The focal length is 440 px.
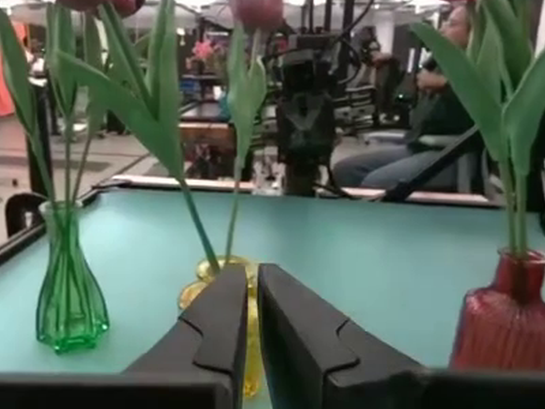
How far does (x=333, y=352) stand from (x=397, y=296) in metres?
0.454

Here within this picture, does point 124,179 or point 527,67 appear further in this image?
point 124,179

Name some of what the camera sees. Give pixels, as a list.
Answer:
- yellow vase (196, 293)

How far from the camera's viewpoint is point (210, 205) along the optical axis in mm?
751

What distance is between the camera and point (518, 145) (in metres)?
0.280

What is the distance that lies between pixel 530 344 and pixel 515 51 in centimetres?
18.0

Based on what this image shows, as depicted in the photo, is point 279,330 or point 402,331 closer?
point 279,330

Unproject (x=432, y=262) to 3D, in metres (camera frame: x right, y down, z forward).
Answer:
(0.198, 0.073, 0.581)

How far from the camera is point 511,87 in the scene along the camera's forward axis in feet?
0.902

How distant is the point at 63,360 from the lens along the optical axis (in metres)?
0.356

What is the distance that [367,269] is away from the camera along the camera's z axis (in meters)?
0.555

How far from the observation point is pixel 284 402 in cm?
8.0

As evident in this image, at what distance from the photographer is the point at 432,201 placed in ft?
2.676

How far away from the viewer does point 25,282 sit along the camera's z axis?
0.468 m

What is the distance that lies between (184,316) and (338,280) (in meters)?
0.463

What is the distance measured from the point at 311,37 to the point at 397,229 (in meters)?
0.303

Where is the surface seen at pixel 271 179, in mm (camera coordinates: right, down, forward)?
(-5, -49, 877)
